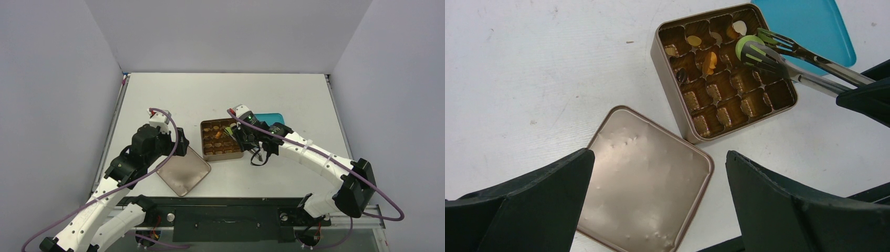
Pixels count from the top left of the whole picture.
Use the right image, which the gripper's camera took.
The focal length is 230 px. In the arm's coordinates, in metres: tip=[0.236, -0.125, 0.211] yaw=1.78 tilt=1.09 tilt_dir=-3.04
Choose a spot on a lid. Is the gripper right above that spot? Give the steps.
Lid: pixel (644, 173)
Spot straight below the gripper: (636, 165)
Offset right in the picture ≈ 0.014 m
Offset up in the picture ≈ -0.012 m
Picture right, in the arm's axes = (cos(yaw), sin(yaw)) = (cos(1.78), sin(1.78)) = (-0.208, 0.978)
Picture up, in the arm's axes = (-sin(yaw), cos(yaw)) = (-0.978, -0.208)
Move = offset right × picture right + offset up × picture up = 0.014 × (-0.208, 0.978) + (-0.012) × (-0.978, -0.208) = (0.009, 0.016) m
New position = tip + move = (0.236, -0.125) + (0.009, 0.016) = (0.245, -0.109) m
Length of the move = √(0.009² + 0.016²) = 0.018 m
Lined up (within 0.02 m)? 0.018 < 0.02, so yes
